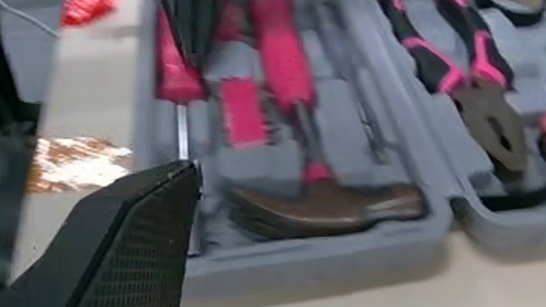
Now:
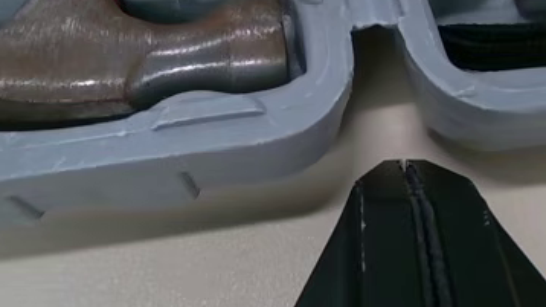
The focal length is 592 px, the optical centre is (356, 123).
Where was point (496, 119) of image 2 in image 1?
[508, 229]
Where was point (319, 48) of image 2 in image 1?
[435, 204]
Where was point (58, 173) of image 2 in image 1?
[350, 252]
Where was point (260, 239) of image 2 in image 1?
[413, 286]
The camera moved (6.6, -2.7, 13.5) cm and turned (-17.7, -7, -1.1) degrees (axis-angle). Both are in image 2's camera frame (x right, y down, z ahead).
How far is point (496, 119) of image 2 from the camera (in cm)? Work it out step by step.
In image 1: (508, 229)
Lens distortion: small
Corrected for the turn = (508, 229) rotated by (17.7, 7, 1.1) degrees = (587, 49)
Disparity in x = 587 - 496 = 91 px
Pixels from centre = 587 - 356 = 231 px
Depth = (focal length * move right - pixels from centre * move ahead) / disparity = (592 * 6.6 - 231 * 13.5) / 91 = (3907.2 - 3118.5) / 91 = 788.7 / 91 = 8.7 cm
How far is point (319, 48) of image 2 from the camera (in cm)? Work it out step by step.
In image 1: (435, 204)
Lens distortion: small
Corrected for the turn = (435, 204) rotated by (17.7, 7, 1.1) degrees = (512, 21)
Disparity in x = 512 - 319 = 193 px
Pixels from centre = 512 - 356 = 156 px
Depth = (focal length * move right - pixels from centre * move ahead) / disparity = (592 * 6.6 - 156 * 13.5) / 193 = (3907.2 - 2106) / 193 = 1801.2 / 193 = 9.3 cm
